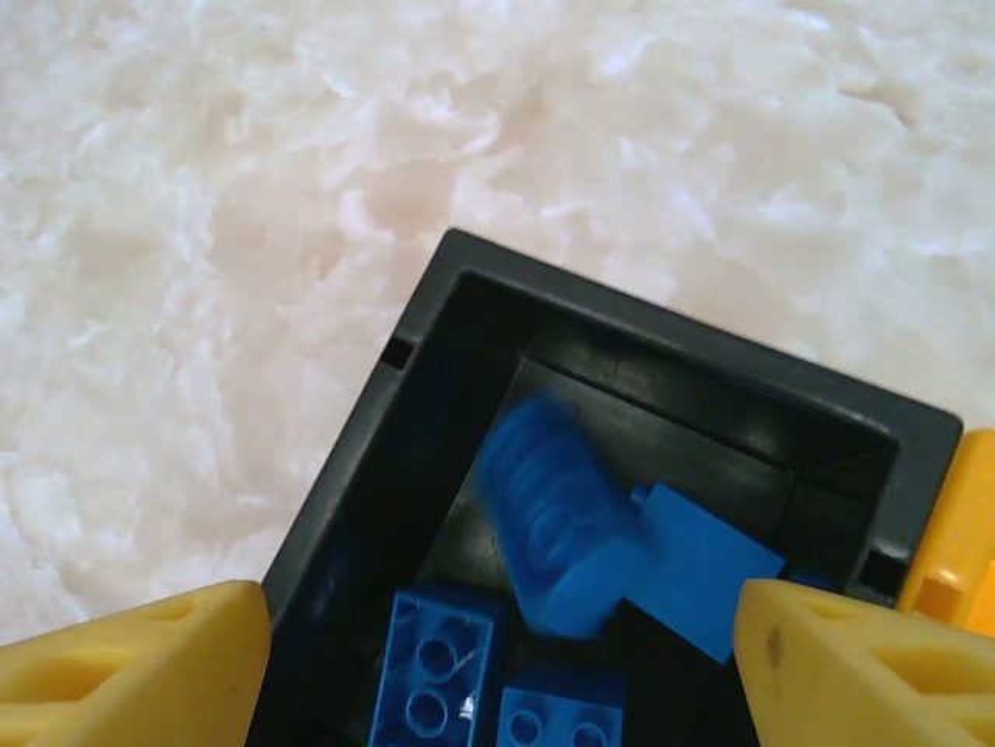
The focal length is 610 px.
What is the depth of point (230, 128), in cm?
28.2
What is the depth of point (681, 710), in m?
0.185
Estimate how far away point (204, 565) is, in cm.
23.4
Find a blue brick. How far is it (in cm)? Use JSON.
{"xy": [700, 567], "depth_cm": 16.3}
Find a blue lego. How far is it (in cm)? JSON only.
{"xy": [554, 707], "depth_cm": 16.0}
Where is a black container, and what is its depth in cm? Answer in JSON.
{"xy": [827, 466], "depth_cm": 16.2}
